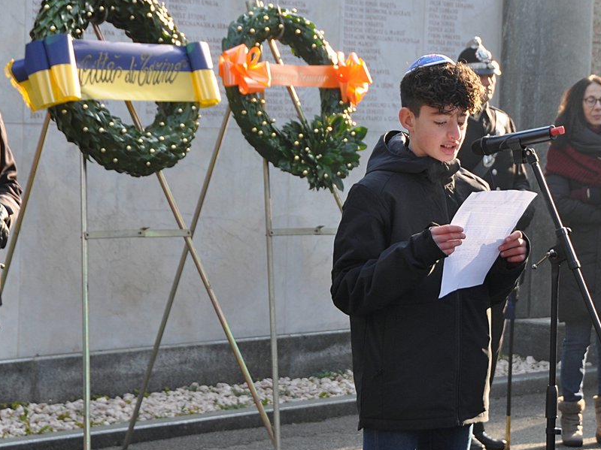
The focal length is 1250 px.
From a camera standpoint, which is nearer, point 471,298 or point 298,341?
point 471,298

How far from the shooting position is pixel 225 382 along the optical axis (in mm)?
8684

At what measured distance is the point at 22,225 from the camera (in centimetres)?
788

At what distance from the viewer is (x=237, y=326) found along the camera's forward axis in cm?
889

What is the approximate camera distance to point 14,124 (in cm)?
790

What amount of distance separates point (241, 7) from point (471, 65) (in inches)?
89.0

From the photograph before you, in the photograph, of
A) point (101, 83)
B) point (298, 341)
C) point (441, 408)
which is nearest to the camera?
point (441, 408)

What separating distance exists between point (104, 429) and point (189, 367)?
4.39 ft

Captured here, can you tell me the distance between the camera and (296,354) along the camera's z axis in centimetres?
903

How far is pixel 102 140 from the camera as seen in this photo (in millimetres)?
5991

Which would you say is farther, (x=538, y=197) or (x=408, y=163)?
(x=538, y=197)

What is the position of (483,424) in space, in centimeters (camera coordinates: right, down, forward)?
(114, 125, 772)

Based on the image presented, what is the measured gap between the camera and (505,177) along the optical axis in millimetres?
7603

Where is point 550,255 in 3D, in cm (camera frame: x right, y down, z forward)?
(77, 9, 378)

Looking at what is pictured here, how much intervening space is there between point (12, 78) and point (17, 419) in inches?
92.8

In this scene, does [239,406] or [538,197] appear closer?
[239,406]

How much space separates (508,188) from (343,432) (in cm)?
183

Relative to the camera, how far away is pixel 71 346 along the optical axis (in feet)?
26.9

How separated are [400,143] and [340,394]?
497cm

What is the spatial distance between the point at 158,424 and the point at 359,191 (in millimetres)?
4029

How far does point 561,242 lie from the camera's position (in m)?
3.98

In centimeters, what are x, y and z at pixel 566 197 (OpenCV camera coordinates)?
(158, -16, 729)

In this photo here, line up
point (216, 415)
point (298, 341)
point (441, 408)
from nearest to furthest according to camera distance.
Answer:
point (441, 408) → point (216, 415) → point (298, 341)
